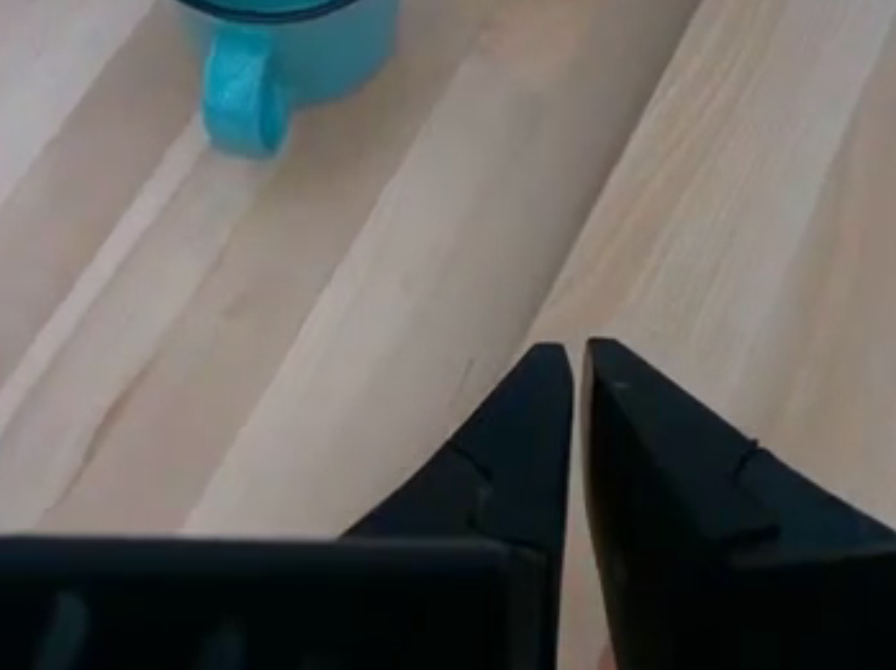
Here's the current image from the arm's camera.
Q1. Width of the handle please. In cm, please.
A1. Around 3.0 centimeters, I'd say.

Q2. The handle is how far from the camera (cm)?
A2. Roughly 32.0 centimeters.

